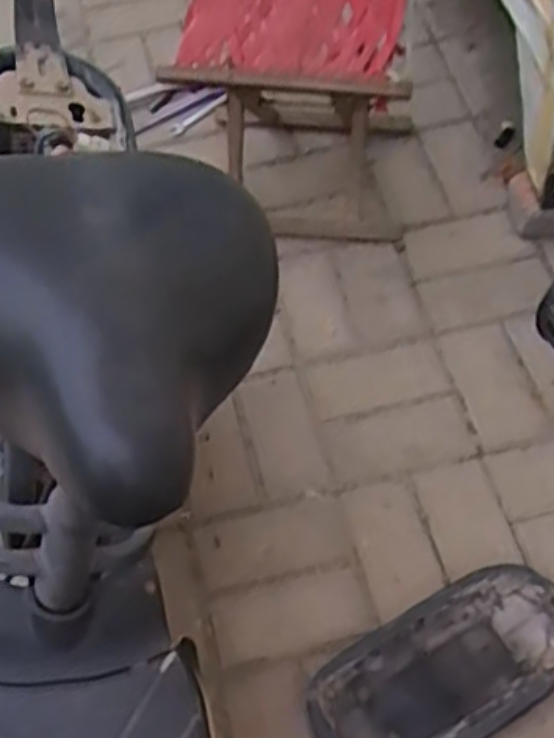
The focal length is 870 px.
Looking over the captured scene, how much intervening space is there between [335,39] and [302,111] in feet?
0.80

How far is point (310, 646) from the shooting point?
1.07m

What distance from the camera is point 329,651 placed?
1059 millimetres

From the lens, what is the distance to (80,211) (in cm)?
51.1

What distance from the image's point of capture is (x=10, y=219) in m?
0.51

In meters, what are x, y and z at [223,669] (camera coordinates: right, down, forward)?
(-0.066, 0.371, 1.051)

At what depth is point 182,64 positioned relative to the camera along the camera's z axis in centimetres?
130.0

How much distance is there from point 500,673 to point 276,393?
499 millimetres

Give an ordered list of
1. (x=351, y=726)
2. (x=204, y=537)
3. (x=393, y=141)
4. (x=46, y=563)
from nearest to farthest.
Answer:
(x=46, y=563)
(x=351, y=726)
(x=204, y=537)
(x=393, y=141)

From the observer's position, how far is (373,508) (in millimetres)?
1163

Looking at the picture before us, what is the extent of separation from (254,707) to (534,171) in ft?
2.84

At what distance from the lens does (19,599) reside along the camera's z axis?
758 mm

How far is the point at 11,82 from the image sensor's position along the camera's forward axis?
879mm

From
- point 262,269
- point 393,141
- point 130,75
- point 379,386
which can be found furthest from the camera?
point 130,75

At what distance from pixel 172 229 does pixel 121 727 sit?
463 millimetres

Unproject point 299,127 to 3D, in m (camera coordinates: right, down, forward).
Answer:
(0.039, -0.416, 1.547)

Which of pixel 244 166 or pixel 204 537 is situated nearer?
pixel 204 537

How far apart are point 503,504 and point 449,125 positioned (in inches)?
30.24

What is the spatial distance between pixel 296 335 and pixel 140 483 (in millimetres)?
903

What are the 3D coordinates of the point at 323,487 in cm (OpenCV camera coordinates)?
(6.3, 16.2, 119.2)

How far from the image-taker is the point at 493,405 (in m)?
1.24

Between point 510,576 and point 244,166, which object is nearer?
point 510,576

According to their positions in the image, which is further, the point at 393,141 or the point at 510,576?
the point at 393,141
